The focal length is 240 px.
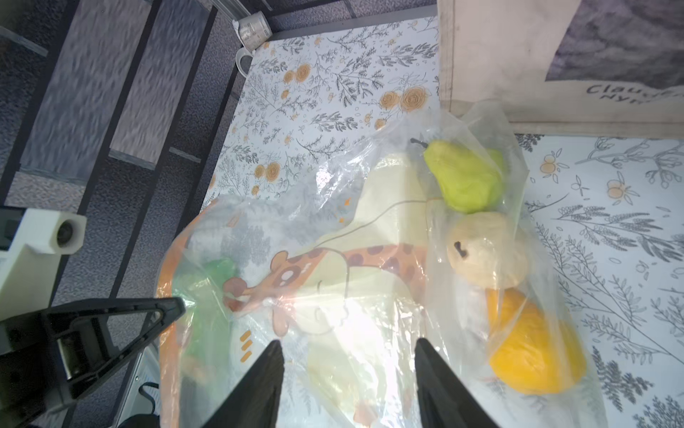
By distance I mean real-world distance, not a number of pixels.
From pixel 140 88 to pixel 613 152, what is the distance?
0.744 metres

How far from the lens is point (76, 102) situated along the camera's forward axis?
41.8 centimetres

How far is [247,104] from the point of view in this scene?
0.574m

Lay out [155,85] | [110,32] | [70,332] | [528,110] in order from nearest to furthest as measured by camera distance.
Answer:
1. [70,332]
2. [528,110]
3. [110,32]
4. [155,85]

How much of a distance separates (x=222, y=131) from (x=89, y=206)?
30.5 cm

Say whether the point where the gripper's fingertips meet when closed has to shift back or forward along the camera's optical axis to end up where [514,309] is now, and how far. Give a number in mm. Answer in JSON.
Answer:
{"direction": "forward", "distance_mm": 101}

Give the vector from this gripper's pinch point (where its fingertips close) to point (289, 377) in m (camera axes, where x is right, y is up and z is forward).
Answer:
(-0.087, -0.183, 0.275)

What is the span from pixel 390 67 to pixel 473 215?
0.290 metres

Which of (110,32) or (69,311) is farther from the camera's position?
(110,32)

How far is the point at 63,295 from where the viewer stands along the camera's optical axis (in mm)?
466

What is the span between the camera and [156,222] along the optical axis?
56.1 centimetres

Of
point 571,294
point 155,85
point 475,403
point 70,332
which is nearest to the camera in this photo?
point 475,403

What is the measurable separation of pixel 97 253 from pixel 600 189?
81.0 centimetres

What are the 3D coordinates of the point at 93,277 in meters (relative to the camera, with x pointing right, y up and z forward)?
(-0.522, -0.118, 0.494)

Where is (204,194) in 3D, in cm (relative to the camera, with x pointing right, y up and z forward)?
(-35.9, 5.0, 61.1)

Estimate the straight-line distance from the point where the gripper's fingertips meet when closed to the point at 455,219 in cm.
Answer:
17.8

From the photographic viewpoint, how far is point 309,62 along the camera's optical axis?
1.628ft

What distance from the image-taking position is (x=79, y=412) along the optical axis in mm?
538

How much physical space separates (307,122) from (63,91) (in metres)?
0.409

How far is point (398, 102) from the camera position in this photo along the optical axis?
37.3cm

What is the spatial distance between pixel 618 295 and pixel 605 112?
163 millimetres

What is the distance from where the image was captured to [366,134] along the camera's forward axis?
0.391 metres

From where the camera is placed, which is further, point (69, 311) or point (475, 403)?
point (69, 311)

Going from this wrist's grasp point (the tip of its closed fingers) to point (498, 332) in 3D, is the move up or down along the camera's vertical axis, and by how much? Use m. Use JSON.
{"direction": "down", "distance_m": 0.039}

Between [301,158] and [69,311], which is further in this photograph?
[301,158]

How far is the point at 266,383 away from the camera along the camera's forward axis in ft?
0.248

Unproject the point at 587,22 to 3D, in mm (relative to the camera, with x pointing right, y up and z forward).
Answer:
(166, 124, 163)
